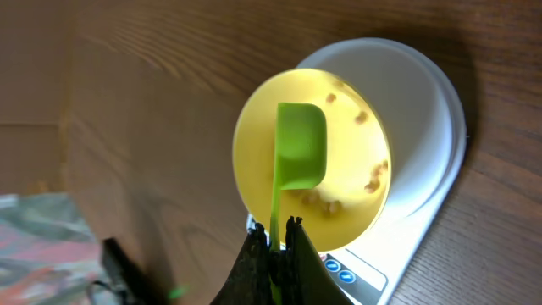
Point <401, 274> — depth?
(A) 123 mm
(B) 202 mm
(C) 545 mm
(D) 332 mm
B

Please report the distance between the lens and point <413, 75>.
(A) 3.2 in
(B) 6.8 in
B

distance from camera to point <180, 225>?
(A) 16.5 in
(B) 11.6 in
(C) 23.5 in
A

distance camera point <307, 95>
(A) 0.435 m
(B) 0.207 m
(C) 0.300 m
B

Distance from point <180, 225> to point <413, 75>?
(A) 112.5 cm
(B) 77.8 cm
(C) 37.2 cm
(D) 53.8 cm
C

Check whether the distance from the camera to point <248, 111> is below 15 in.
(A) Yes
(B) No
A

